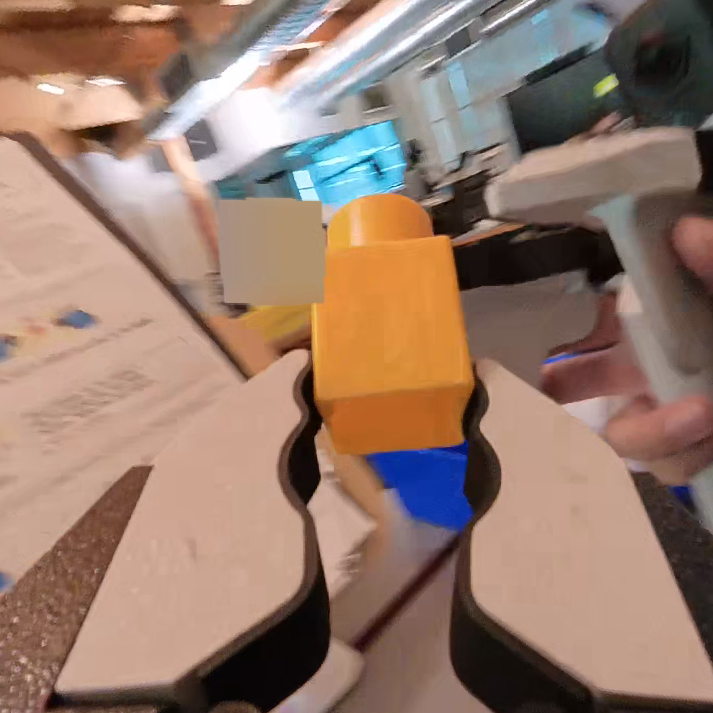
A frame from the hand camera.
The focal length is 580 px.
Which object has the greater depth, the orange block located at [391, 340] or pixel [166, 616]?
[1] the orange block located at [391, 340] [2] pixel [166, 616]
1
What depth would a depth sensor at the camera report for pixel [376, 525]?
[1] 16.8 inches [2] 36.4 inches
1
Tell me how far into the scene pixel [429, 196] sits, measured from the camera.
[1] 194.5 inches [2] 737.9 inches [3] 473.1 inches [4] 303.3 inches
1
